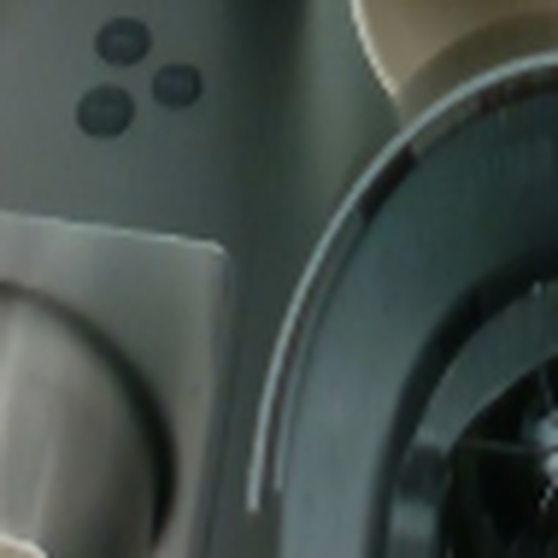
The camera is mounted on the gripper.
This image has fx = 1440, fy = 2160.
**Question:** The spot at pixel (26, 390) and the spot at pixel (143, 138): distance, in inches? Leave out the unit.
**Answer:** 2.3

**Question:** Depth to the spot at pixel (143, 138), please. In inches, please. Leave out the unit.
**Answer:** 16.4

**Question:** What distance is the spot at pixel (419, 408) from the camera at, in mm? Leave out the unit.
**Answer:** 222

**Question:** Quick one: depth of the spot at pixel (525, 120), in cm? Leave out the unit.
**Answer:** 21.6

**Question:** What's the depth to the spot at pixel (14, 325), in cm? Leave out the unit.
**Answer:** 41.8

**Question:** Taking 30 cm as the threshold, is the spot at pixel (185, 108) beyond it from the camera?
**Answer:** yep

